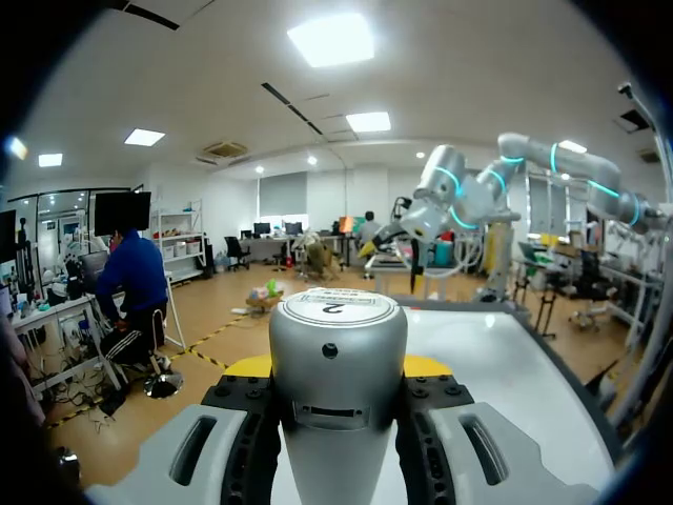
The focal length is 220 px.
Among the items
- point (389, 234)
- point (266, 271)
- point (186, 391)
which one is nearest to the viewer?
point (389, 234)

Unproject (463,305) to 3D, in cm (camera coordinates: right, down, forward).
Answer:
(45.5, 17.0, 73.9)

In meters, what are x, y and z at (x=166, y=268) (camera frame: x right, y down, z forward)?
(-3.497, 0.165, 3.436)

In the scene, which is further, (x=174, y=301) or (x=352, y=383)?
(x=174, y=301)

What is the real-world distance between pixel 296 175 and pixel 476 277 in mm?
4802

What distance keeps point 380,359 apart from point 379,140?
165.55 inches

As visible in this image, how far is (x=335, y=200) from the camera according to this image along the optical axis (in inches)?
201.14

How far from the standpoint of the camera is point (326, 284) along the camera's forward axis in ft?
12.66

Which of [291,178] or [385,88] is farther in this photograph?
[291,178]

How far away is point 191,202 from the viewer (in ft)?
13.27

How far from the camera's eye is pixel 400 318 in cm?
7.5

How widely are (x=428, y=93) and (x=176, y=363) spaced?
3785 millimetres

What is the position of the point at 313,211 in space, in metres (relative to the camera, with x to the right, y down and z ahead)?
(-0.681, -1.174, 5.281)

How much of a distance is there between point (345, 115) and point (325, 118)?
30.3 cm

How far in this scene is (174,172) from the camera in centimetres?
348.5

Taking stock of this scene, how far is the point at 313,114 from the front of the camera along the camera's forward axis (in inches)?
103.03

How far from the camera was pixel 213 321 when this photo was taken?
226.0 centimetres

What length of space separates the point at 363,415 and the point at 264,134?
12.940ft

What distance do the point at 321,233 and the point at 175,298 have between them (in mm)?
3505

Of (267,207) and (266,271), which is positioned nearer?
(266,271)

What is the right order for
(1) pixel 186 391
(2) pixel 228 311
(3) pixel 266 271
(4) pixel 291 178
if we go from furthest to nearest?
1. (4) pixel 291 178
2. (3) pixel 266 271
3. (2) pixel 228 311
4. (1) pixel 186 391

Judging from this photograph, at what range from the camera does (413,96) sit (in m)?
2.06

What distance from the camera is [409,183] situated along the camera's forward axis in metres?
4.66
